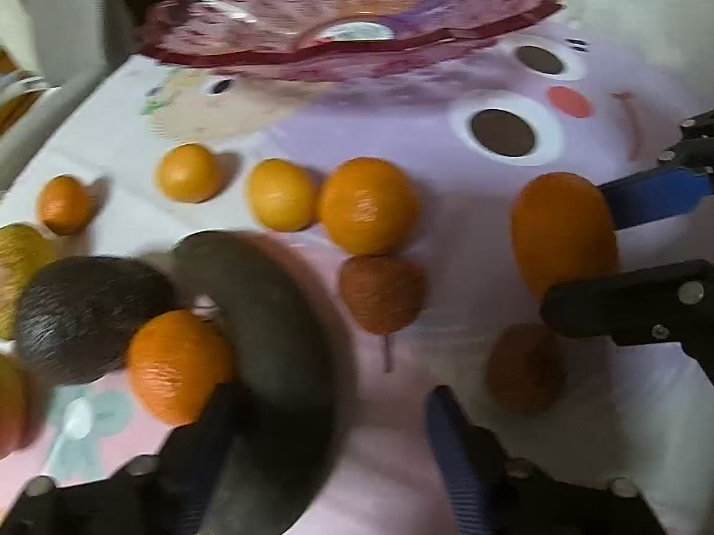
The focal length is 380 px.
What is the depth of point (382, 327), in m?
0.130
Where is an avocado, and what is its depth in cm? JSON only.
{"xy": [92, 318], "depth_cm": 12.5}
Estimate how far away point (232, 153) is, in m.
0.201
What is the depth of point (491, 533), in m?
0.060
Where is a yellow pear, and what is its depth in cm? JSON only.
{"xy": [3, 278], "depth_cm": 14.3}
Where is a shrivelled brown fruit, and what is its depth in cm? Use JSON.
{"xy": [380, 291], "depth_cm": 12.5}
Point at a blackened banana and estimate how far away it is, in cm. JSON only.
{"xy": [264, 373], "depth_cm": 12.0}
